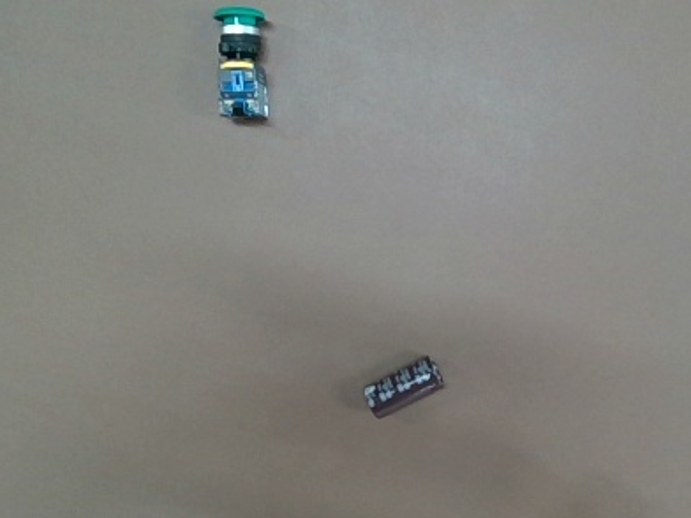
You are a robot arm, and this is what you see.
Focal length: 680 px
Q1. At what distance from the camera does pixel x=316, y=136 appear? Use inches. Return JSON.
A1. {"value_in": 21.9}

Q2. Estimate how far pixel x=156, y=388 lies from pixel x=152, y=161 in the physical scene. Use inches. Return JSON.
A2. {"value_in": 7.6}

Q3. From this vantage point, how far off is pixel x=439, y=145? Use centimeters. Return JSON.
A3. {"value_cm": 54.9}

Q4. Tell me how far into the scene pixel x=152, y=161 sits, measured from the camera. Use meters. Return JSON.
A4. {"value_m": 0.572}

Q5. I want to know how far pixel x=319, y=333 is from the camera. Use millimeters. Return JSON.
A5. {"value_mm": 577}

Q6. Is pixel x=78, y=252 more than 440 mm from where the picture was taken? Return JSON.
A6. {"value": true}

